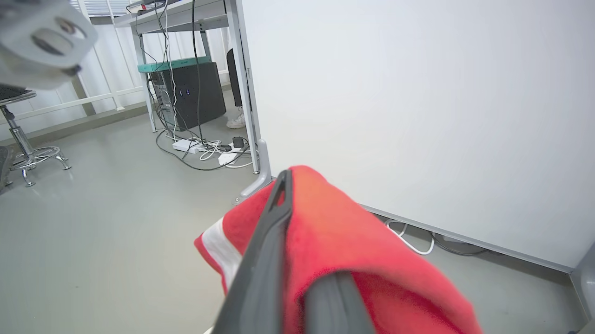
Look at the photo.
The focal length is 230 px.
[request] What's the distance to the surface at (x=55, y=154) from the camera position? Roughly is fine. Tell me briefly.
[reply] Maybe 162 cm.
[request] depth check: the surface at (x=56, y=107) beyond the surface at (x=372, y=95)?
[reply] Yes
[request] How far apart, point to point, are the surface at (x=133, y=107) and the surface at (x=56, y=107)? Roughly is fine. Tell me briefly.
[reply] Estimated: 66 cm.
